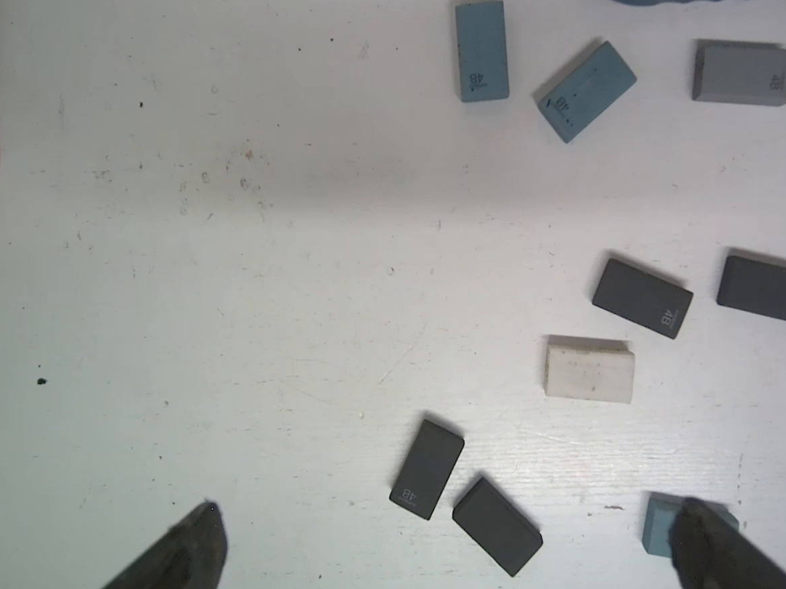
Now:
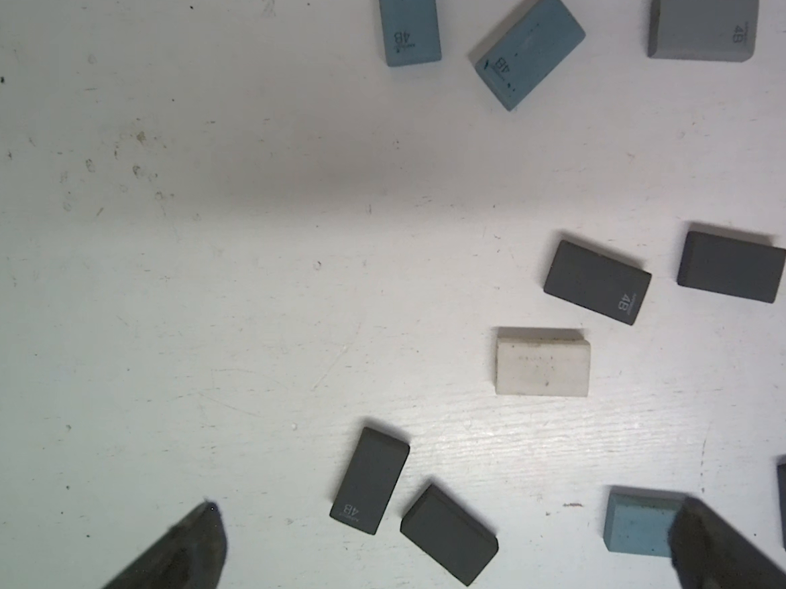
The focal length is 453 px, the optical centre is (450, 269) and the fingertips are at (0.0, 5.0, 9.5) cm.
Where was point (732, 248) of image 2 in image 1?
[769, 273]
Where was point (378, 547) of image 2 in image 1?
[430, 533]
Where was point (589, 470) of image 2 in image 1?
[630, 474]
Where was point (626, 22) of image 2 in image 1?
[673, 69]
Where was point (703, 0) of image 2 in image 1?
[744, 52]
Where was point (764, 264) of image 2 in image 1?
out of view
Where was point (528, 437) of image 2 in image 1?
[573, 439]
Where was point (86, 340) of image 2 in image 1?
[188, 326]
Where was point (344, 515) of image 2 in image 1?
[402, 499]
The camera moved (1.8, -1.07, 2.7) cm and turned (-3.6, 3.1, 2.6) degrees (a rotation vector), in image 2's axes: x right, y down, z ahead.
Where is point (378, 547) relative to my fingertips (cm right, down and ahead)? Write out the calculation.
In image 1: (430, 533)
Lens distortion: small
Corrected for the turn = (430, 533) rotated by (3.6, -3.1, -2.6) degrees = (417, 498)
Disparity in y = 498 − 547 = -49 px
Pixels from centre = 498 − 269 = 229 px
Depth = (focal length × move down − pixels from centre × move ahead) ÷ disparity = (453 × (-1.07) − 229 × 2.7) ÷ (-49) = (-484.71 − 618.3) ÷ (-49) = -1103.01 ÷ (-49) = 22.5 cm
Right of the camera ≈ -3.5 cm
Down from the camera ≈ 13.0 cm
From the fingertips = (right, down, depth) − fingertips = (-3.5, 13.0, 22.5) − (0.0, 5.0, 9.5) = (-3.5, 8.0, 13.0) cm
Would closing now pinch that exact spot? no
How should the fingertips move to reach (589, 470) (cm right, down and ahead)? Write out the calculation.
In image 1: (630, 474)
Lens distortion: small
Corrected for the turn = (630, 474) rotated by (3.6, -3.1, -2.6) degrees = (606, 430)
Disparity in y = 430 − 470 = -40 px
Pixels from centre = 430 − 269 = 161 px
Depth = (focal length × move down − pixels from centre × move ahead) ÷ disparity = (453 × (-1.07) − 161 × 2.7) ÷ (-40) = (-484.71 − 434.7) ÷ (-40) = -919.41 ÷ (-40) = 23.0 cm
Right of the camera ≈ 7.1 cm
Down from the camera ≈ 9.6 cm
From the fingertips = (right, down, depth) − fingertips = (7.1, 9.6, 23.0) − (0.0, 5.0, 9.5) = (7.1, 4.6, 13.5) cm
Would closing now pinch that exact spot? no
